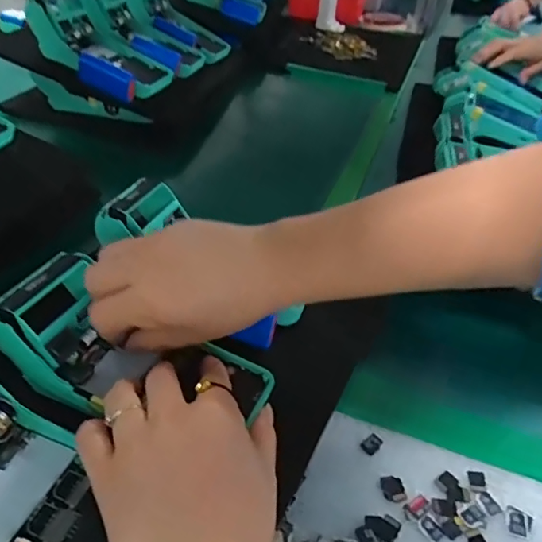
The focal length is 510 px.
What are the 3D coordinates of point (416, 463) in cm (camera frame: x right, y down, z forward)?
(9.6, 12.8, 33.6)

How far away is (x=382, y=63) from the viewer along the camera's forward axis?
3.240 feet

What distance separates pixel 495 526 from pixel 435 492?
0.124 ft

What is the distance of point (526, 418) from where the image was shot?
0.387 meters

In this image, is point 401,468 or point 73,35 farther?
point 73,35

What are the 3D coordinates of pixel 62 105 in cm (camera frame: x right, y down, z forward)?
(-27.4, -21.7, 66.6)

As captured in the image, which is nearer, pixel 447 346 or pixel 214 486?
pixel 214 486

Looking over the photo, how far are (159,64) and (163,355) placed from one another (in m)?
0.463

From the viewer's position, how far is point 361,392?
37.7 centimetres

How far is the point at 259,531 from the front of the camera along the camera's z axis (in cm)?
23.5

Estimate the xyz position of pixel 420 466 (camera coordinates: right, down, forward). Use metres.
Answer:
(0.098, 0.129, 0.335)

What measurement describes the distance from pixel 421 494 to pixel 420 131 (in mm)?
756

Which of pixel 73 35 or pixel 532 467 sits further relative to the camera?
pixel 73 35

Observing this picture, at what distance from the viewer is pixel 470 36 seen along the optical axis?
3.537 ft

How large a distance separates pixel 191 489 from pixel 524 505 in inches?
8.56

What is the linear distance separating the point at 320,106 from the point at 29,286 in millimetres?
721

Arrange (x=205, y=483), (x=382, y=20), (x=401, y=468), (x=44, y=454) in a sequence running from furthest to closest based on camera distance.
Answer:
(x=382, y=20) → (x=401, y=468) → (x=44, y=454) → (x=205, y=483)

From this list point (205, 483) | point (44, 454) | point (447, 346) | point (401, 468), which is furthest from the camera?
point (447, 346)

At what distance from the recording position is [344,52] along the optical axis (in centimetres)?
97.5

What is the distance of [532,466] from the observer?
34.8 centimetres

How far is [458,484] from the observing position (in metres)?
0.327

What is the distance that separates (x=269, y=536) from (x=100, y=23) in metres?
0.654

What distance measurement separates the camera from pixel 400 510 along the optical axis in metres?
0.310
